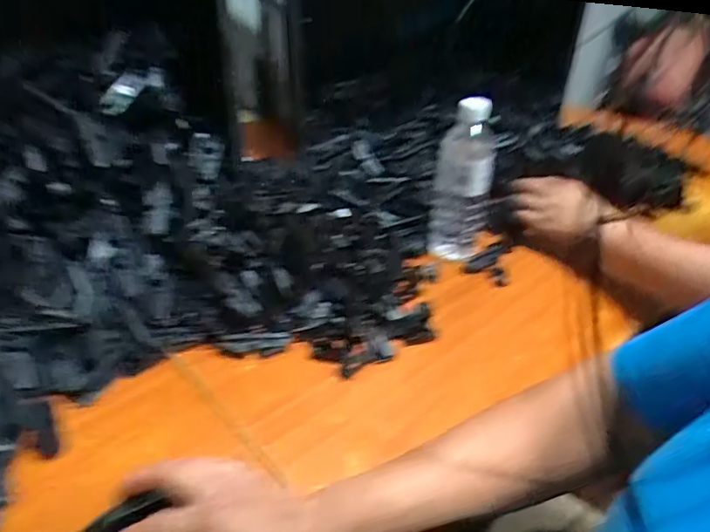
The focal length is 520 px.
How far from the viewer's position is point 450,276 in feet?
2.34

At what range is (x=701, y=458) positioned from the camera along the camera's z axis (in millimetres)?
253

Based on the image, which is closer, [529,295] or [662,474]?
[662,474]

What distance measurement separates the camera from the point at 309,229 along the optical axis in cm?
69.0

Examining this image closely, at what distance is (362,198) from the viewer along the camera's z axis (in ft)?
2.77

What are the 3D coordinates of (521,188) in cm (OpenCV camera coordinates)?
(25.0, -11.6, 79.0)

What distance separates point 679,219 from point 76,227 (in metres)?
0.93

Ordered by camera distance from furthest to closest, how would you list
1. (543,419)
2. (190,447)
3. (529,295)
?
(529,295) > (190,447) > (543,419)

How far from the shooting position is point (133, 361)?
1.758 ft

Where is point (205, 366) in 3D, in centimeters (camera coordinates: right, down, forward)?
(-15.4, 10.4, 54.2)

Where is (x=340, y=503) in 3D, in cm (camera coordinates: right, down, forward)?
(-1.0, 16.3, 36.1)

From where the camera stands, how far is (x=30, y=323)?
503mm

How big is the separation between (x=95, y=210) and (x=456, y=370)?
17.45 inches

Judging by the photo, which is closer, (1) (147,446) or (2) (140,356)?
(1) (147,446)

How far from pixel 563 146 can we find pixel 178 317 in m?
0.85

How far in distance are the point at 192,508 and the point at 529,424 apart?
242mm

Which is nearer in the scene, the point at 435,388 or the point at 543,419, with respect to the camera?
the point at 543,419

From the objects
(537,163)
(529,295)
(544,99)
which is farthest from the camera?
(544,99)

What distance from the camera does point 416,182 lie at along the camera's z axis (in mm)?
884

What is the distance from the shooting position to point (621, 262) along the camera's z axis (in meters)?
0.92

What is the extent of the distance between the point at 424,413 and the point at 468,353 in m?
0.10

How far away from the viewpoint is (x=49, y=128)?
556 millimetres

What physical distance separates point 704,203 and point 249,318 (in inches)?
33.34
